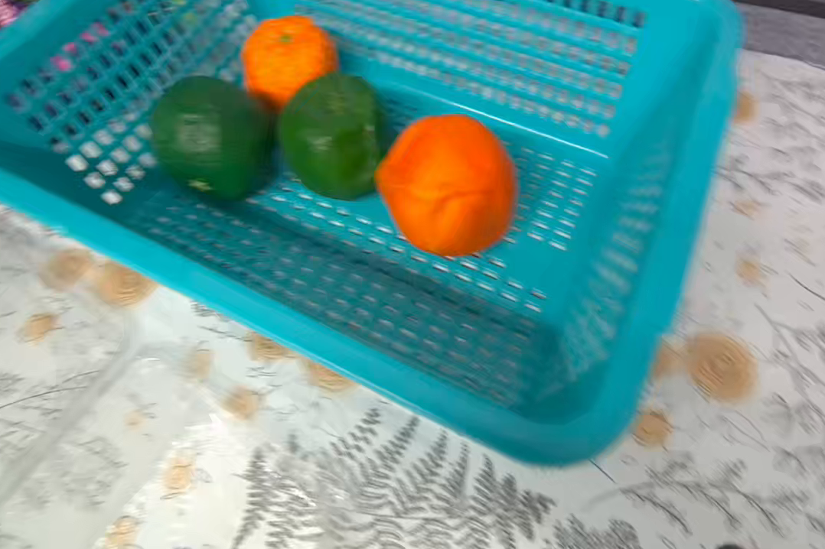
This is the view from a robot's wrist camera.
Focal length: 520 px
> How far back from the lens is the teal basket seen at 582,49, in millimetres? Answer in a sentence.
The teal basket seen at 582,49 has a depth from the camera of 322 mm.
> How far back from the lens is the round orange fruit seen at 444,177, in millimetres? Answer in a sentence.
The round orange fruit seen at 444,177 has a depth from the camera of 276 mm.
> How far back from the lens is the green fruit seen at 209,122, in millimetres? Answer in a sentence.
The green fruit seen at 209,122 has a depth from the camera of 290 mm.
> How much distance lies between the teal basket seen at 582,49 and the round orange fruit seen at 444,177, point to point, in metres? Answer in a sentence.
The vector from the teal basket seen at 582,49 to the round orange fruit seen at 444,177 has a length of 0.128 m.
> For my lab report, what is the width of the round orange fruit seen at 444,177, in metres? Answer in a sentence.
The round orange fruit seen at 444,177 is roughly 0.073 m across.
